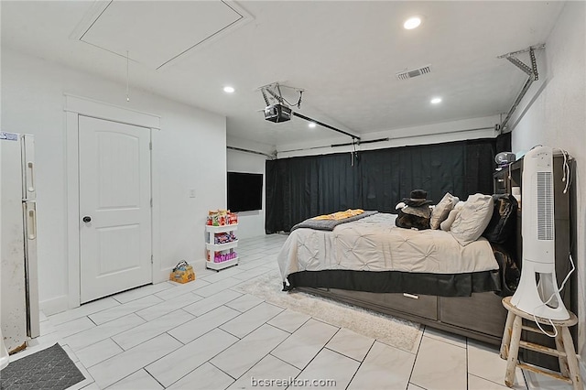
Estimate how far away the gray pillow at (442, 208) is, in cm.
269.7
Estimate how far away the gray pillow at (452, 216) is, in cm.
255.3
